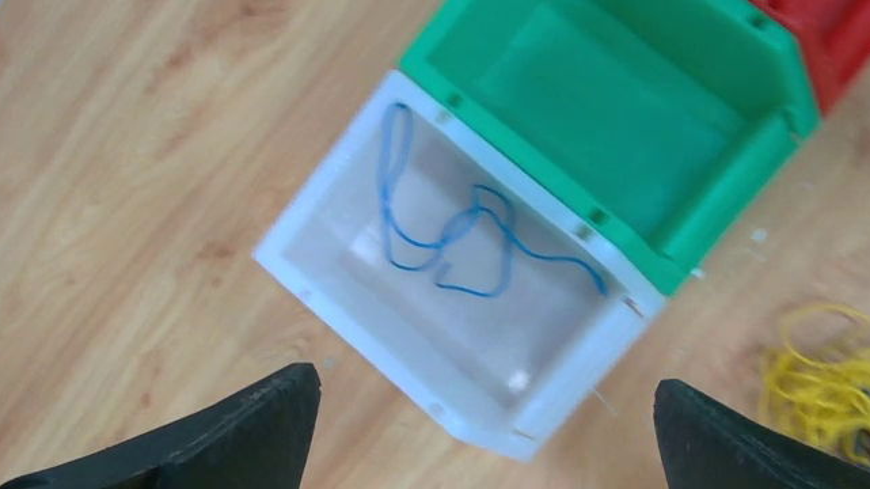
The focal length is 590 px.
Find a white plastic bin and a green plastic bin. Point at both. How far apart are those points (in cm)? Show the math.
White plastic bin: at (498, 359), depth: about 36.2 cm
Green plastic bin: at (626, 80), depth: about 34.6 cm
Gap in the image plane: about 18.2 cm
Depth gap = 36.2 - 34.6 = 1.6 cm
Distance = sqrt(gap in the image plane^2 + depth gap^2) = sqrt(18.2^2 + 1.6^2) = 18.3 cm
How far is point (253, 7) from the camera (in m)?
0.38
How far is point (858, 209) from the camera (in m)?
0.33
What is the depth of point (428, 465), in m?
0.37
